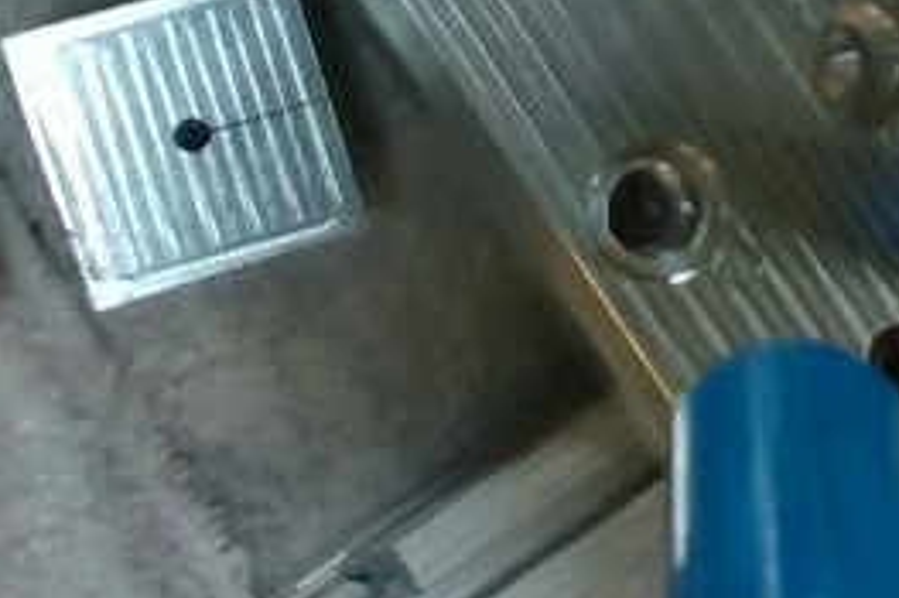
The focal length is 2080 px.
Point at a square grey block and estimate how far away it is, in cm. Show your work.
Pixel: (189, 145)
Edges: (48, 177), (325, 89)
Size in pixels = sqrt((325 - 48)^2 + (177 - 89)^2) = 291 px
Physical size ≈ 3.9 cm
Distance = focal length * physical size / size in pixels = 2080 * 3.9 / 291 = 27.9 cm
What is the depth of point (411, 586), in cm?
31.2
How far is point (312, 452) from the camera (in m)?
0.328
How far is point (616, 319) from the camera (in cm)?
28.0
